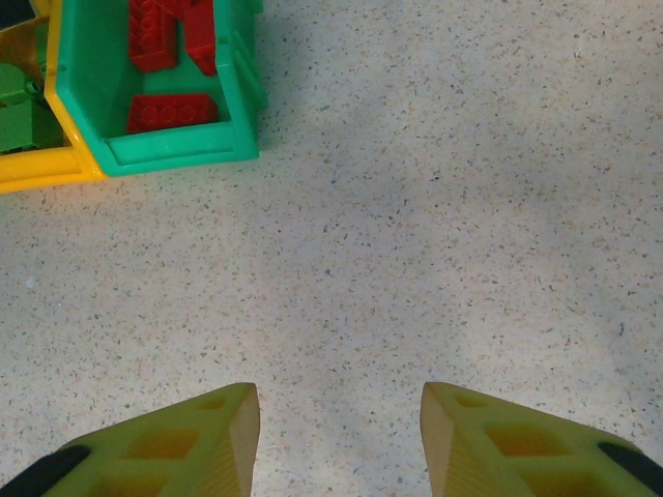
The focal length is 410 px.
Next: point (310, 135) or point (495, 308), which is closer to the camera? Tell me briefly.
That's point (495, 308).
Do you think point (553, 331) or point (426, 72) is closer to the camera? Tell me briefly.
Point (553, 331).
depth of point (117, 78)
Tell me briefly.
30.9 centimeters, roughly.
